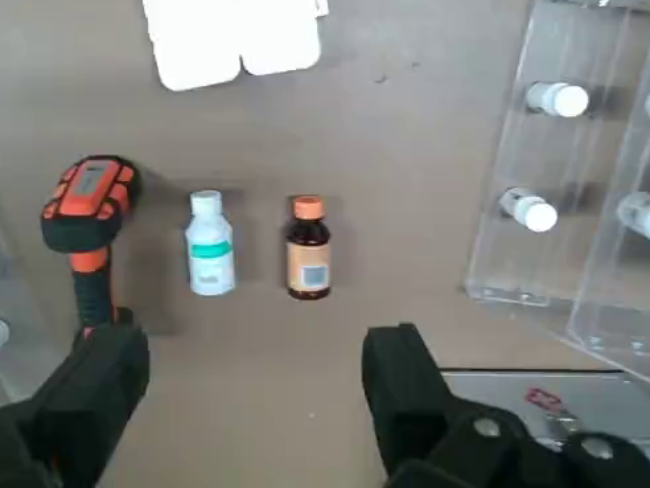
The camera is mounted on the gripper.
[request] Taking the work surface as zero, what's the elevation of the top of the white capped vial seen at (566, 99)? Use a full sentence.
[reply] The top of the white capped vial seen at (566, 99) is 2.2 inches above the work surface.
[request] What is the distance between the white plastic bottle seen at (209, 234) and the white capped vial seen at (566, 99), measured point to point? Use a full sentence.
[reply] As the crow flies, the white plastic bottle seen at (209, 234) to the white capped vial seen at (566, 99) is 13.6 inches.
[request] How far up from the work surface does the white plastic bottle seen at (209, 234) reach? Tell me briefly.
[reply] The white plastic bottle seen at (209, 234) stands 1.7 inches high.
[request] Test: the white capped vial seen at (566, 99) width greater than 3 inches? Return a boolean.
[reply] false
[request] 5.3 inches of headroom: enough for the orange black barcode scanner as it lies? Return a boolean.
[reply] true
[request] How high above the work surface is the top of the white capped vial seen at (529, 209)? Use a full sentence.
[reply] Measured up from the work surface, the highest point of the white capped vial seen at (529, 209) is at 2.3 inches.
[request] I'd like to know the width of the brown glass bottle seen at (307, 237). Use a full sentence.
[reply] The real-world width of the brown glass bottle seen at (307, 237) is close to 1.5 inches.
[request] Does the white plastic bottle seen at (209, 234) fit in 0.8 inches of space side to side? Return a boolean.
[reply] false
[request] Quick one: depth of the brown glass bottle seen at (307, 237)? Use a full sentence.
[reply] Relative to the camera, the brown glass bottle seen at (307, 237) sits at a depth of 19.7 inches.
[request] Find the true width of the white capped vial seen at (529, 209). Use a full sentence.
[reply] Side to side, the width of the white capped vial seen at (529, 209) is about 1.3 inches.
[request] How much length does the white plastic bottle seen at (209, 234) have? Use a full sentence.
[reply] The estimated length of the white plastic bottle seen at (209, 234) is 4.1 inches.
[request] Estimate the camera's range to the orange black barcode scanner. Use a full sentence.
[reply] The orange black barcode scanner has a depth from the camera of 17.4 inches.
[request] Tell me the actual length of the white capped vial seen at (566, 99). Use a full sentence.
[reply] At full length, the white capped vial seen at (566, 99) measures close to 2.3 inches.
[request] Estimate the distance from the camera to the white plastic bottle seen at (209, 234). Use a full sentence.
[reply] The white plastic bottle seen at (209, 234) appears at a camera distance of 19.5 inches.
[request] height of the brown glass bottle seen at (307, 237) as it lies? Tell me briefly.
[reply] The brown glass bottle seen at (307, 237) stands 1.7 inches high.
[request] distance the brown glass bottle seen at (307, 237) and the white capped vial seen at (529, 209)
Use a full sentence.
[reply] A straight line from the brown glass bottle seen at (307, 237) to the white capped vial seen at (529, 209) would be 8.3 inches long.
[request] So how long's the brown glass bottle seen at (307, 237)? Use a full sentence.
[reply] The true length of the brown glass bottle seen at (307, 237), not its pixel size, is 4.0 inches.
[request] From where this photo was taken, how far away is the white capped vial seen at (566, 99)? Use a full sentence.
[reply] The distance between the lens and the white capped vial seen at (566, 99) is 17.5 inches.
